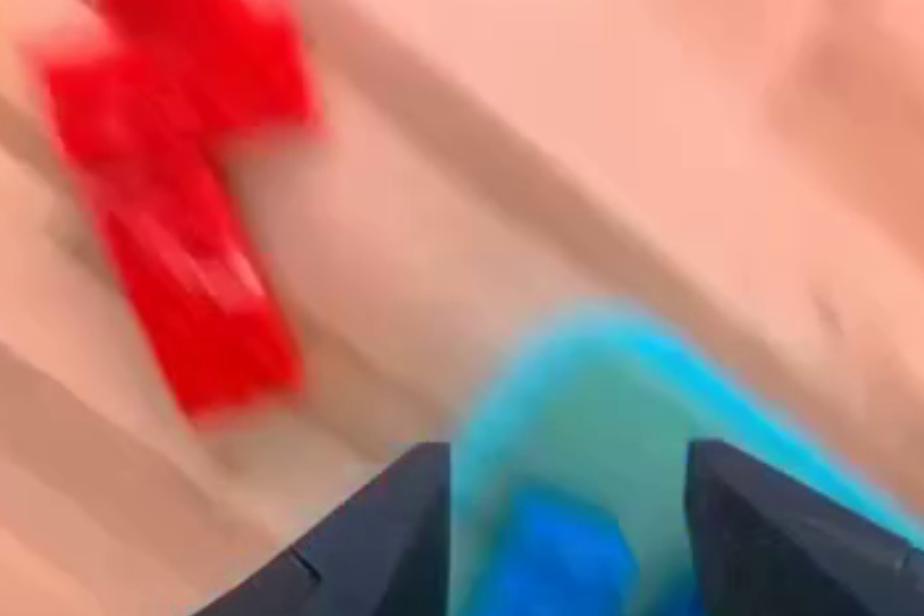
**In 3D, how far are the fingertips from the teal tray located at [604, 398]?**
0.137 m

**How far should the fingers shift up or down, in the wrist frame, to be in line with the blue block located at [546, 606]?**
0.094 m down

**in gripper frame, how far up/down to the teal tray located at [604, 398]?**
0.045 m down

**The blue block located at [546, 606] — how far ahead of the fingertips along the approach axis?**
0.100 m

